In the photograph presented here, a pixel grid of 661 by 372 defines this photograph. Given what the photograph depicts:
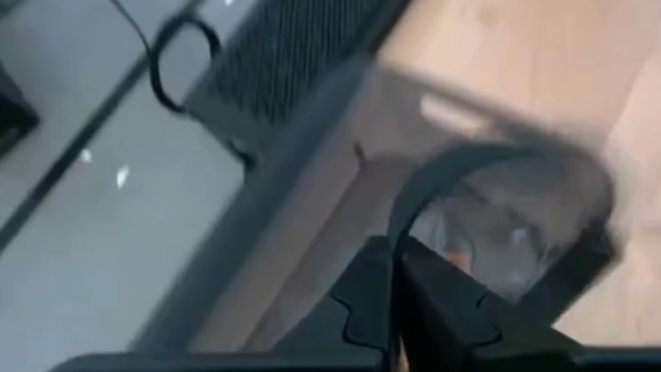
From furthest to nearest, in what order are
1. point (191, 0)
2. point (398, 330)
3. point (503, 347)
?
1. point (191, 0)
2. point (398, 330)
3. point (503, 347)

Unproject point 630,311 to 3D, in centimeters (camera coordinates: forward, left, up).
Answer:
(22.4, -15.2, -6.3)

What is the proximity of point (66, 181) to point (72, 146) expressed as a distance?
0.13 m

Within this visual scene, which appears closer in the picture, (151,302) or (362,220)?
(362,220)

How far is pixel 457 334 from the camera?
0.06m

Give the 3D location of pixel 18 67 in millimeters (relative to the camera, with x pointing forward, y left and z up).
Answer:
(1700, 1161, 442)

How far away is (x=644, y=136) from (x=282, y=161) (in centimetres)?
20.9

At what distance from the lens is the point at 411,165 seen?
10.82 inches

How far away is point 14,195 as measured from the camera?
4.825 ft

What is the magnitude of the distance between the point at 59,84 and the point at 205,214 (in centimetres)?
82.5

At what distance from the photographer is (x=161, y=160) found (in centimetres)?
138.9

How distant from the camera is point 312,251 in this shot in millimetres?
274

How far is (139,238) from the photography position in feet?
4.28

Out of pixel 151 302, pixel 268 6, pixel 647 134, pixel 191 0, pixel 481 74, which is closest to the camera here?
pixel 647 134

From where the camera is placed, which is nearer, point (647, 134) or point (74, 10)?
point (647, 134)

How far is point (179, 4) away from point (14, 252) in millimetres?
982

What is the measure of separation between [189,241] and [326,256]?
1.07 meters

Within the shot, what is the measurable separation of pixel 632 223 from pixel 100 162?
149.9cm

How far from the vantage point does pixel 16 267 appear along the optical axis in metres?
1.36

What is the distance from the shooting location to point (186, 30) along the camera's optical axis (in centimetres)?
154.0

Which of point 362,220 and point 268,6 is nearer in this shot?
point 362,220

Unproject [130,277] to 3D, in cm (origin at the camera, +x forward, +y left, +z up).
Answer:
(126.5, 54.6, -25.1)

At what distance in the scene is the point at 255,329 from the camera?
0.27m
